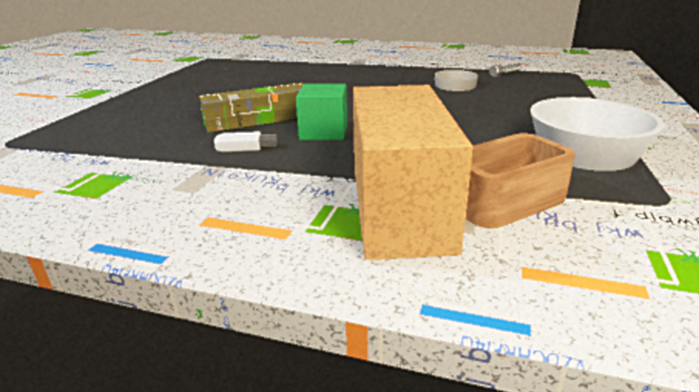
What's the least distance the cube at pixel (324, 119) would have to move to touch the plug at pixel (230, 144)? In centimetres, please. 2.2
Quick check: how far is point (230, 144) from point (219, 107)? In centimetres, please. 6.2
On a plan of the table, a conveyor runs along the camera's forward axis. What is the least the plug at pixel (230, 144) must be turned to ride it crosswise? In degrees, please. 3
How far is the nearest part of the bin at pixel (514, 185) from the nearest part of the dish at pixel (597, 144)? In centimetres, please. 3.3
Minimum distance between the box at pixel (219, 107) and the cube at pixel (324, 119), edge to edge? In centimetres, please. 2.0
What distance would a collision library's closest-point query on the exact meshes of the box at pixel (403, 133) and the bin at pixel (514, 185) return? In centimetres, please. 0.5
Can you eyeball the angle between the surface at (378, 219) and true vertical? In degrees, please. 0
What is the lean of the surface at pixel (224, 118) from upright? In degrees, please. 0
